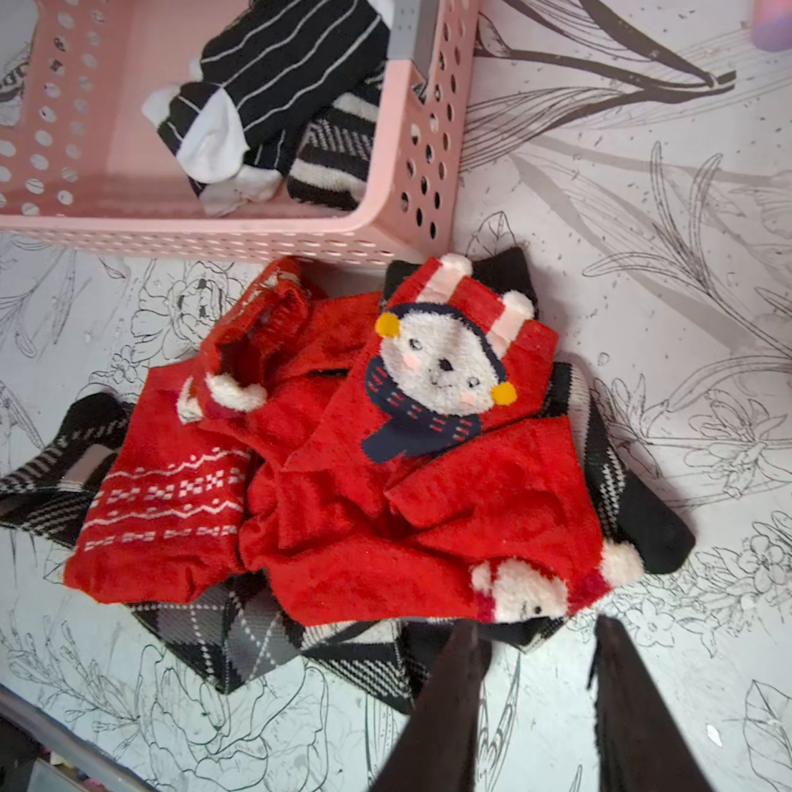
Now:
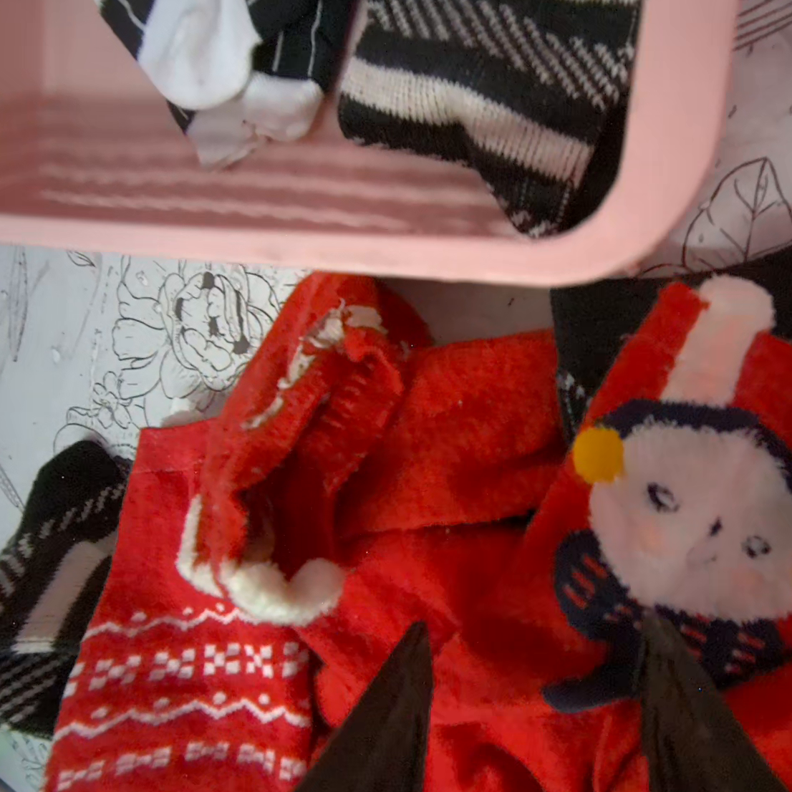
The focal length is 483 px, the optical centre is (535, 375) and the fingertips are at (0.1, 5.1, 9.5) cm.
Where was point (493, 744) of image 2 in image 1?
[340, 491]
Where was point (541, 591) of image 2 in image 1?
[359, 389]
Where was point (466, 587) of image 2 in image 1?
[327, 399]
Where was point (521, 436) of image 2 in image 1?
[363, 333]
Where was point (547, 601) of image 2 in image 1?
[362, 393]
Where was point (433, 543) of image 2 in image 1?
[314, 382]
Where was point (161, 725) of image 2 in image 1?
[151, 519]
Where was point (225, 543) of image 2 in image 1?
[209, 369]
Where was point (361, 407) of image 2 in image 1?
[284, 323]
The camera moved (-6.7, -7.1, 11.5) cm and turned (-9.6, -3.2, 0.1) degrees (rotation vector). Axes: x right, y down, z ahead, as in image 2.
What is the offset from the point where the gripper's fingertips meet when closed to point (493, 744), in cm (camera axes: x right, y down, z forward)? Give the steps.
Same point in image 1: (340, 491)
Lens distortion: small
Without the rotation = (340, 491) rotated by (9.6, 3.2, -0.1) degrees = (375, 407)
Disparity in y = 407 - 744 = -337 px
Pixels from centre = 407 - 375 = 32 px
Depth = (focal length * move down - pixels from centre * move ahead) / disparity = (483 * (-7.1) - 32 * 11.5) / (-337) = (-3429.3 - 368) / (-337) = -3797.3 / (-337) = 11.3 cm
Right of the camera: about -1.0 cm
Down from the camera: about 8.1 cm
Offset = (right, down, depth) - fingertips = (-1.0, 8.1, 11.3) - (0.1, 5.1, 9.5) = (-1.1, 3.0, 1.8) cm
Would closing now pinch that exact spot? no
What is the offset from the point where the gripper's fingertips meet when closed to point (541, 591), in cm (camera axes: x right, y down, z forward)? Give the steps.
Same point in image 1: (359, 389)
Lens distortion: small
Without the rotation = (359, 389) rotated by (9.6, 3.2, -0.1) degrees = (388, 308)
Disparity in y = 308 - 591 = -283 px
Pixels from centre = 308 - 375 = -67 px
Depth = (focal length * move down - pixels from centre * move ahead) / disparity = (483 * (-7.1) - (-67) * 11.5) / (-283) = (-3429.3 - (-770.5)) / (-283) = -2658.8 / (-283) = 9.4 cm
Right of the camera: about 0.1 cm
Down from the camera: about 3.9 cm
Offset = (right, down, depth) - fingertips = (0.1, 3.9, 9.4) - (0.1, 5.1, 9.5) = (0.0, -1.2, -0.1) cm
Would closing now pinch that exact spot? maybe
